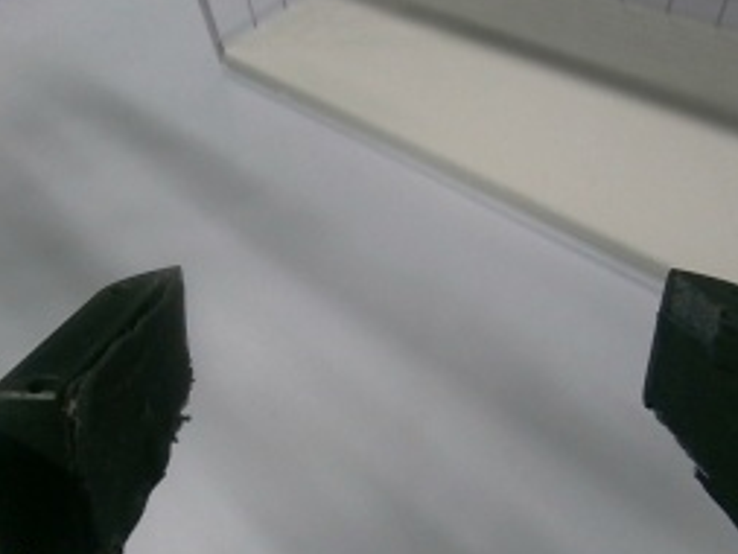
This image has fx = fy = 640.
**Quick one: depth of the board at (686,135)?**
27.4 centimetres

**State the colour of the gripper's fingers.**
The gripper's fingers are black.

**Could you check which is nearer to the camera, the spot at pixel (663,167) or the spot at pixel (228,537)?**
the spot at pixel (228,537)

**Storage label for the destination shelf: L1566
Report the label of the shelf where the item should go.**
The item should go to the shelf labelled L1566.

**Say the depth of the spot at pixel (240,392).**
23.6 centimetres

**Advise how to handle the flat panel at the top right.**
Grip it gently by its edge

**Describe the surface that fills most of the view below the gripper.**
A smooth, pale grey-white surface

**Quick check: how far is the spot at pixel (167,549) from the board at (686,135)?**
26.0 centimetres

